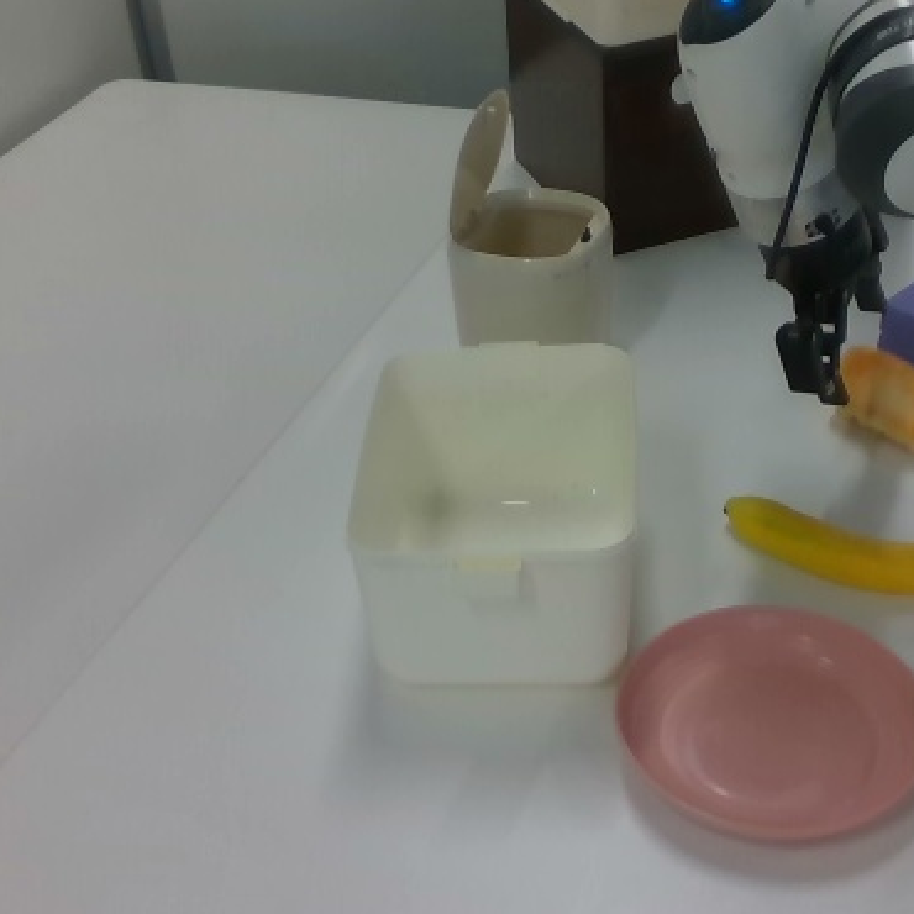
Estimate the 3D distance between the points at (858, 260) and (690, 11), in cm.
22.6
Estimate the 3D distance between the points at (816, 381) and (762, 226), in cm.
13.3
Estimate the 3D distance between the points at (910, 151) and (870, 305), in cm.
33.7
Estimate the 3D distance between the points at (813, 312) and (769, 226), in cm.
9.2
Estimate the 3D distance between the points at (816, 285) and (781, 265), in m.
0.028
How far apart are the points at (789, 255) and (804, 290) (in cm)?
3.2
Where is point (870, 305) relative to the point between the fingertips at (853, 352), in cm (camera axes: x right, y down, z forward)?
1.7, -3.7, 1.4
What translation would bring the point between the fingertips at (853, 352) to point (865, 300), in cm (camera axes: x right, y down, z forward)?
1.2, -4.1, 1.2
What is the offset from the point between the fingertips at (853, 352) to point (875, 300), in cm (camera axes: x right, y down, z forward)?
1.9, -4.0, 0.6
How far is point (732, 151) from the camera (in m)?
0.960
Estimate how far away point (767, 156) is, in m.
0.954
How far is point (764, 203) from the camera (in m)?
0.985
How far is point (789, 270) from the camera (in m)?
1.045
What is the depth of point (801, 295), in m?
1.061
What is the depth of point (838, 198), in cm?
98.9
